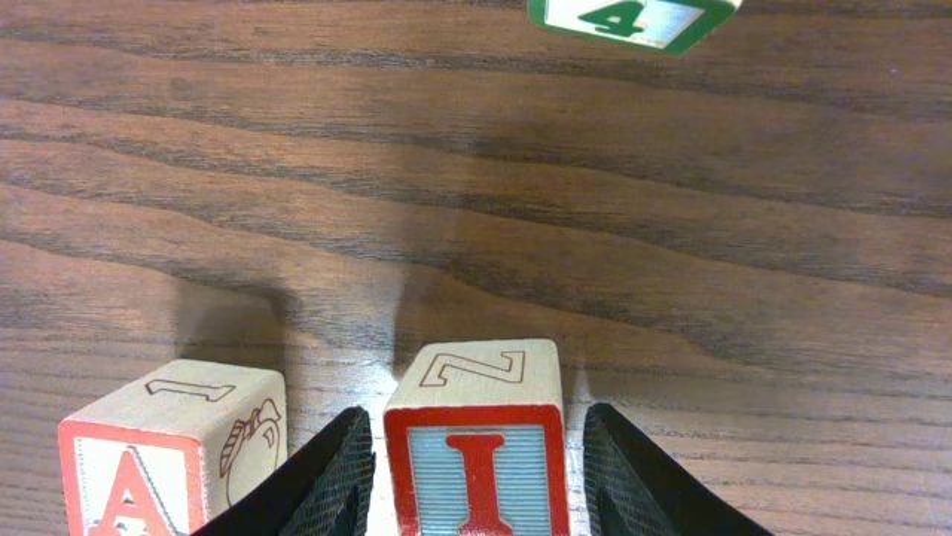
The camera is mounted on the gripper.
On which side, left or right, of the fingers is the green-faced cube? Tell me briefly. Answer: Right, as far as I can tell.
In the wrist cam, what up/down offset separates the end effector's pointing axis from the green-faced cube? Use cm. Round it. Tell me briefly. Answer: Should be 7cm up.
